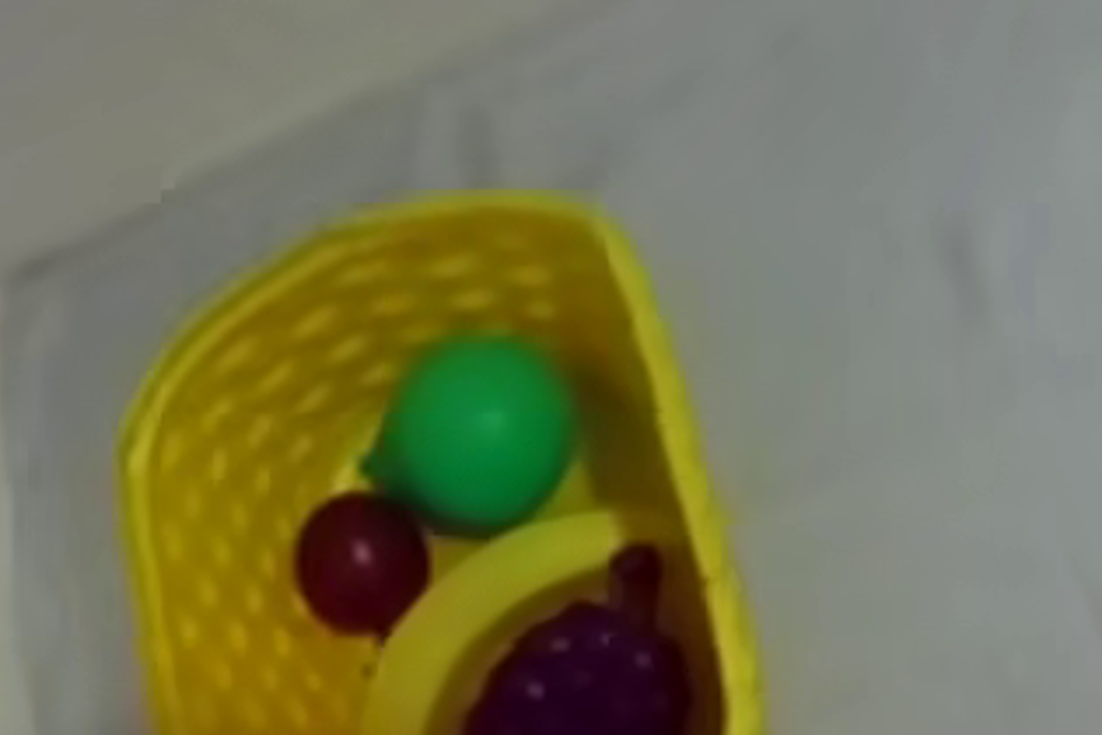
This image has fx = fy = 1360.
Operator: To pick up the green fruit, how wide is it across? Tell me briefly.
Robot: It's about 63 millimetres across.
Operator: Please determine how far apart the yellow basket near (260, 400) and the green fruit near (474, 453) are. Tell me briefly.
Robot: I'd say 78 millimetres.
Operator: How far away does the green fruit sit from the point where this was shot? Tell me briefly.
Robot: That's 452 millimetres.
